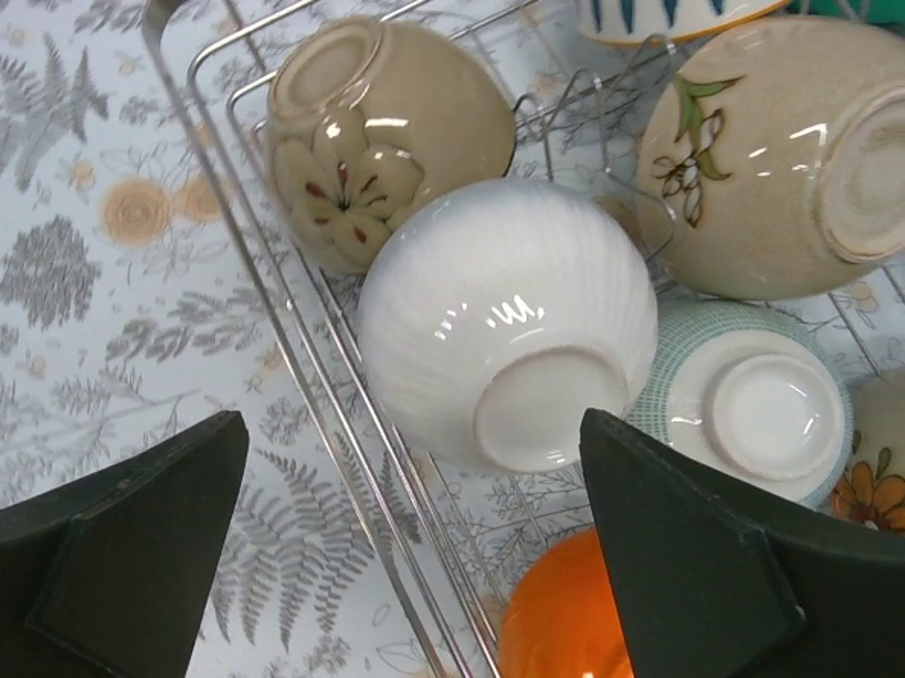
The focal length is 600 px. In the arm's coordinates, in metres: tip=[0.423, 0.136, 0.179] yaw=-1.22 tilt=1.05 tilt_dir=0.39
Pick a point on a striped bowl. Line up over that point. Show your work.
Striped bowl: pixel (624, 9)
Where the gripper would land: (425, 433)
Offset right in the picture ≈ 0.083 m
Offset up in the picture ≈ 0.173 m
Picture right, in the arm's axes = (cos(yaw), sin(yaw)) = (cos(-1.22), sin(-1.22)) = (0.344, -0.939)
Picture up, in the arm's axes = (-sin(yaw), cos(yaw)) = (0.939, 0.344)
Move = offset right * picture right + offset up * picture up = 0.083 * (0.344, -0.939) + 0.173 * (0.939, 0.344) = (0.191, -0.018) m
Goal = tip + move = (0.423, 0.136) + (0.191, -0.018) = (0.614, 0.118) m
Length of the move = sqrt(0.191^2 + (-0.018)^2) = 0.192 m
Lined up already (within 0.02 m)? 0.192 >= 0.02, so no
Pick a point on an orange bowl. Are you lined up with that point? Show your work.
Orange bowl: pixel (563, 658)
Where the gripper would land: (425, 433)
Offset right in the picture ≈ 0.051 m
Offset up in the picture ≈ -0.086 m
Picture right, in the arm's axes = (cos(yaw), sin(yaw)) = (cos(-1.22), sin(-1.22)) = (0.344, -0.939)
Picture up, in the arm's axes = (-sin(yaw), cos(yaw)) = (0.939, 0.344)
Move = offset right * picture right + offset up * picture up = 0.051 * (0.344, -0.939) + (-0.086) * (0.939, 0.344) = (-0.063, -0.077) m
Goal = tip + move = (0.423, 0.136) + (-0.063, -0.077) = (0.360, 0.059) m
Length of the move = sqrt((-0.063)^2 + (-0.077)^2) = 0.099 m
Lined up (within 0.02 m)? 0.099 >= 0.02, so no
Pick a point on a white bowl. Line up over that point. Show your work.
White bowl: pixel (510, 304)
Where the gripper would land: (425, 433)
Offset right in the picture ≈ 0.028 m
Offset up in the picture ≈ 0.039 m
Picture right, in the arm's axes = (cos(yaw), sin(yaw)) = (cos(-1.22), sin(-1.22)) = (0.344, -0.939)
Picture up, in the arm's axes = (-sin(yaw), cos(yaw)) = (0.939, 0.344)
Move = offset right * picture right + offset up * picture up = 0.028 * (0.344, -0.939) + 0.039 * (0.939, 0.344) = (0.046, -0.013) m
Goal = tip + move = (0.423, 0.136) + (0.046, -0.013) = (0.469, 0.123) m
Length of the move = sqrt(0.046^2 + (-0.013)^2) = 0.048 m
Lined up already (within 0.02 m)? 0.048 >= 0.02, so no
